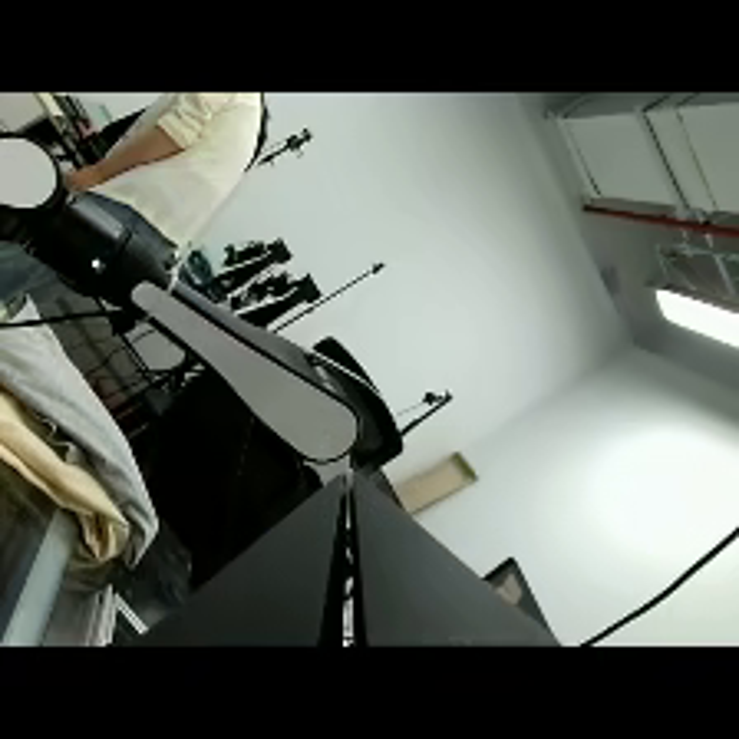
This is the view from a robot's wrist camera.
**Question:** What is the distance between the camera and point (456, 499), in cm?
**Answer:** approximately 508.3 cm

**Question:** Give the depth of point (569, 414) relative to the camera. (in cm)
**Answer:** approximately 522.0 cm

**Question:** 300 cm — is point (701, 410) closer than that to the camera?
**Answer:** no

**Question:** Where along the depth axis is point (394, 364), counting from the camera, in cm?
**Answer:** approximately 506.1 cm

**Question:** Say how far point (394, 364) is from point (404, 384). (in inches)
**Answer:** approximately 6.2 in

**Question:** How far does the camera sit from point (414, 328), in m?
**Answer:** approximately 5.022 m

